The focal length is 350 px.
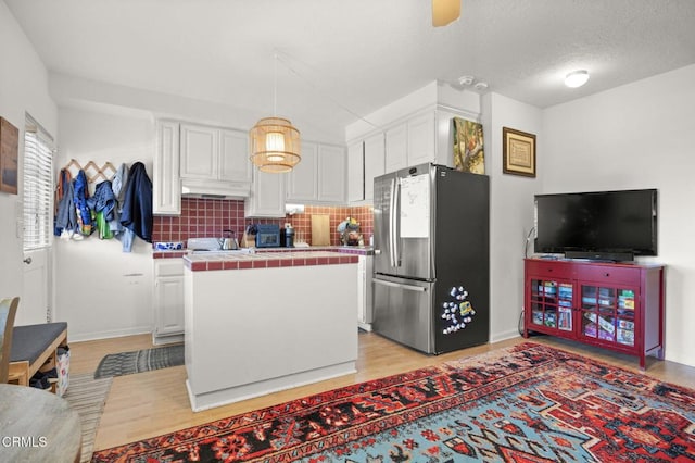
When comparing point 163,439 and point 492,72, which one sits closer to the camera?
point 163,439

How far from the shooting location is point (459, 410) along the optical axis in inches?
88.8

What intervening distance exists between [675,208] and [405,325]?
2.71 metres

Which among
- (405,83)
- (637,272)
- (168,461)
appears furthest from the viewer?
(405,83)

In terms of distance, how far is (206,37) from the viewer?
2.77 metres

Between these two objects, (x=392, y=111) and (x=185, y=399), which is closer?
(x=185, y=399)

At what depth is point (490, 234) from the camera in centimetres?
374

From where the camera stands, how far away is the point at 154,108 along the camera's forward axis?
3.81m

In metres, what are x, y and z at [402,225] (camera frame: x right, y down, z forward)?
(0.56, -0.06, 3.58)

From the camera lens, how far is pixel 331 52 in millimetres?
2994

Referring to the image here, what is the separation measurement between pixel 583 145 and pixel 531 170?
1.85ft

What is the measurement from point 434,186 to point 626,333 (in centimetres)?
212

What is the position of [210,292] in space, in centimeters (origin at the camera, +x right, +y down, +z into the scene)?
(-88, 39, 224)

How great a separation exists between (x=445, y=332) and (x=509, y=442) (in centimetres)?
144

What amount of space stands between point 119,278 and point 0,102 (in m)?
2.17

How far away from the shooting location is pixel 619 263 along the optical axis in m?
3.26

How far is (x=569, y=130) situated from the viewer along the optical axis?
402 cm

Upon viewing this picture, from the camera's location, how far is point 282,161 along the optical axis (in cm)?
267

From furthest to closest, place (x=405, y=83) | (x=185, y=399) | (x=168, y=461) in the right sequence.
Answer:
1. (x=405, y=83)
2. (x=185, y=399)
3. (x=168, y=461)

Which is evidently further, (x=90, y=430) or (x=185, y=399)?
(x=185, y=399)

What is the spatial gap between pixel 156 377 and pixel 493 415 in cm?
248

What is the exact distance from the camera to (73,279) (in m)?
3.77

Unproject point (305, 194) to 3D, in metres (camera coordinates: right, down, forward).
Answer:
(-0.57, -0.51, 4.76)
